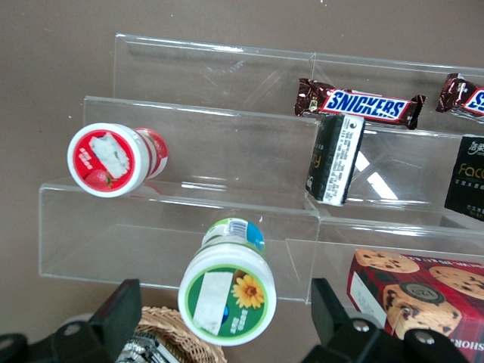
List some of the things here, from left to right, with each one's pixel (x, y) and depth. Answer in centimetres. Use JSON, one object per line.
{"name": "red white plastic jar", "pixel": [105, 159], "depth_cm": 20.8}
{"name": "wicker basket", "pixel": [167, 325], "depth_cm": 35.4}
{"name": "clear acrylic display shelf", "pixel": [223, 113], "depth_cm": 35.9}
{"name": "green white plastic jar", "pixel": [227, 295], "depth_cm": 15.8}
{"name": "Snickers candy bar", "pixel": [314, 97], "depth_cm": 33.2}
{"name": "small black box", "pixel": [336, 147], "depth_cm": 23.7}
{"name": "red cookie box", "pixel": [404, 293], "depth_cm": 17.7}
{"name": "Snickers candy bar", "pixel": [462, 97], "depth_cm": 33.0}
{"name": "small black box", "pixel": [465, 194], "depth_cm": 27.0}

